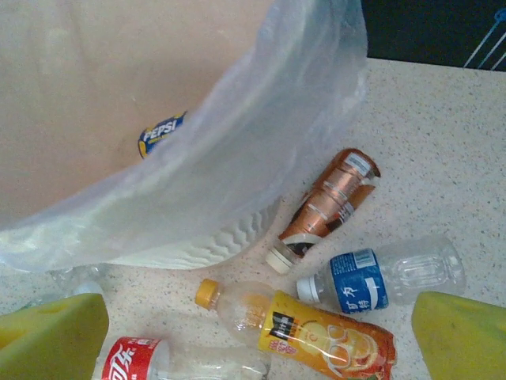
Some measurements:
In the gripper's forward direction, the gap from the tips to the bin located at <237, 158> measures 3.2 centimetres.
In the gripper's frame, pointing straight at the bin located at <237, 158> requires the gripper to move up.
